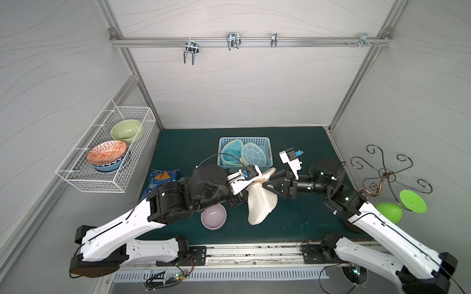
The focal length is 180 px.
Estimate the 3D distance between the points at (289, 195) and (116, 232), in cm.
44.0
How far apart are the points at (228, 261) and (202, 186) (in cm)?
54.6
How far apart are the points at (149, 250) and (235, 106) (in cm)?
84.6
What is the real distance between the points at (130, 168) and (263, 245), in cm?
62.4
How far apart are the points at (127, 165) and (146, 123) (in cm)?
19.9
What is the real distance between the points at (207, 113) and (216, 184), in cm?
87.6
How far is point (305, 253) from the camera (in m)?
0.750
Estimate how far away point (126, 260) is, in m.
0.476
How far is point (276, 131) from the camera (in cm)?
127.1
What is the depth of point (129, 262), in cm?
48.3
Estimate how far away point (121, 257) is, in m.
0.466
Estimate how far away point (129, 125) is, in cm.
73.4
